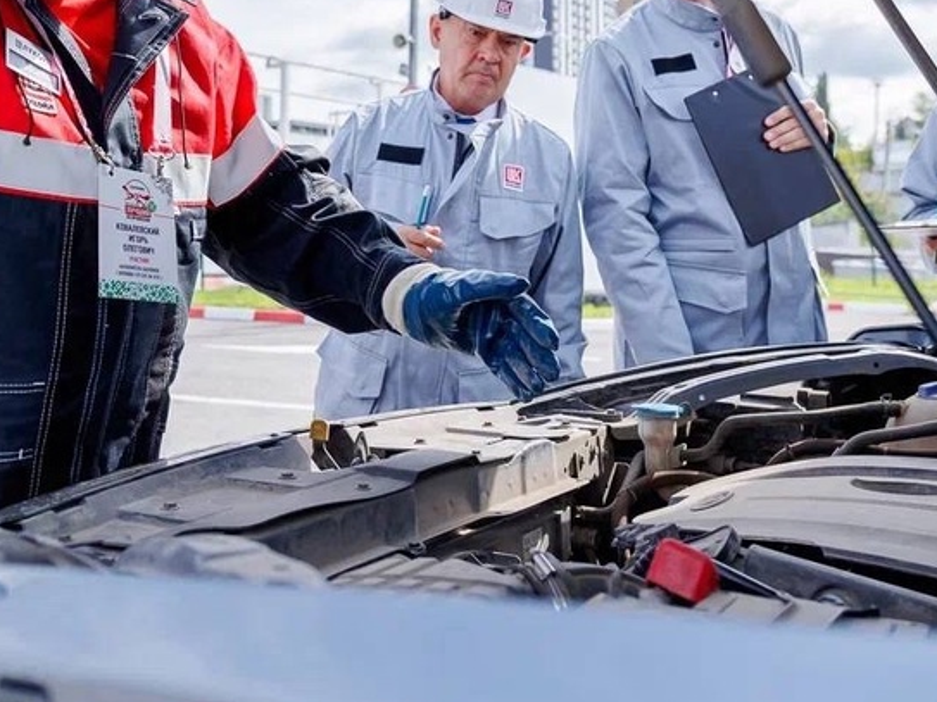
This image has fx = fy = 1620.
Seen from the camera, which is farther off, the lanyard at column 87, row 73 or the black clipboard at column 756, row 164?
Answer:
The black clipboard.
